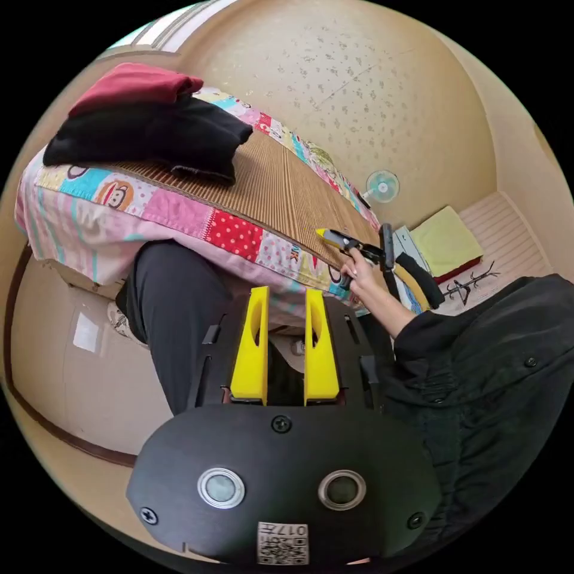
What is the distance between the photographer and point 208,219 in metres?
0.27

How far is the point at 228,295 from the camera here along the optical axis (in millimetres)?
251

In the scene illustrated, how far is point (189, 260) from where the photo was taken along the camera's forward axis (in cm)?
23.2

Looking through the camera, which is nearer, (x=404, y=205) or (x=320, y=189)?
(x=320, y=189)

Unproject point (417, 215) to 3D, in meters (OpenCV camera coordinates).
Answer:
(1.991, -1.205, 2.019)

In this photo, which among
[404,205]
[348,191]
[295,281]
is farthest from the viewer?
[404,205]

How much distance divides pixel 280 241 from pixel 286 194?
0.25 meters

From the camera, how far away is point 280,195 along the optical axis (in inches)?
18.29

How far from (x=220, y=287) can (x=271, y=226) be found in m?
0.19

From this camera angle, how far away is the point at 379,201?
5.156ft

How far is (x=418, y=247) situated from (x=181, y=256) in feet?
9.25

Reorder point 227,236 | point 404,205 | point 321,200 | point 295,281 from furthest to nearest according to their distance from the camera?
point 404,205 → point 321,200 → point 295,281 → point 227,236

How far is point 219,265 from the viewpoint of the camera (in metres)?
0.29

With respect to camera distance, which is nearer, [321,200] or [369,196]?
[321,200]

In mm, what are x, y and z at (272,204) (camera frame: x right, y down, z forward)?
(-45, -234, 410)

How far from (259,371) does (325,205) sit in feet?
2.65

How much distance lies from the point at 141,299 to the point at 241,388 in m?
0.24

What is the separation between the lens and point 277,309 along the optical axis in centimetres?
48.4

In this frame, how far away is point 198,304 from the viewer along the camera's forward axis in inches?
8.06

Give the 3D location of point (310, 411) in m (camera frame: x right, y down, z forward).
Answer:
(0.007, 0.041, 0.049)

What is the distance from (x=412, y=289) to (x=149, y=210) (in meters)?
1.11

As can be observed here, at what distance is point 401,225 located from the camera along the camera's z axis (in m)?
2.22

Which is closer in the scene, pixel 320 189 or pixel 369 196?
pixel 320 189
